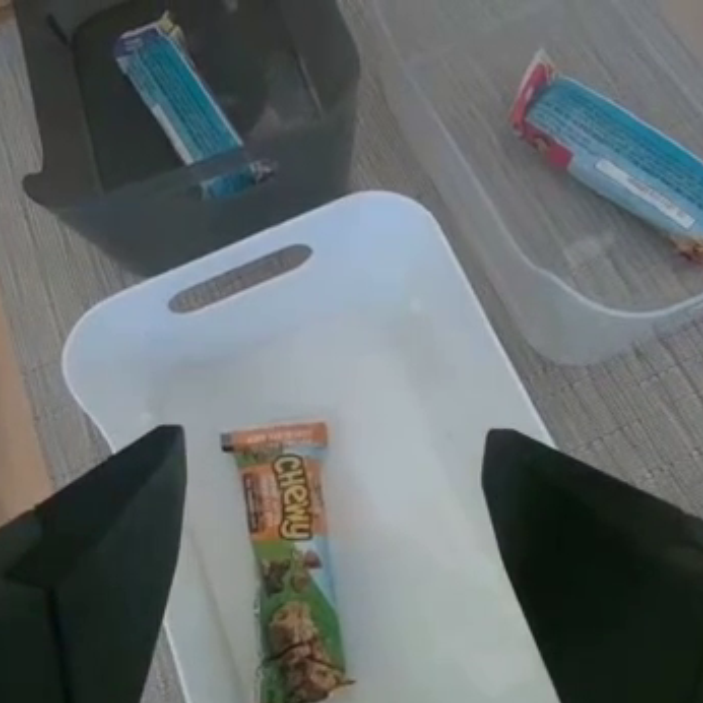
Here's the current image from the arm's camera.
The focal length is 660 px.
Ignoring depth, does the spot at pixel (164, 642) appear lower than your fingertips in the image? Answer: yes
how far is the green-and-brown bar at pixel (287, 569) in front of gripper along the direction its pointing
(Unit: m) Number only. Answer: 0.111
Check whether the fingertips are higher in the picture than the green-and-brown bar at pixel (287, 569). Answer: yes
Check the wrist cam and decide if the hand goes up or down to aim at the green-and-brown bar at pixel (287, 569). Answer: down
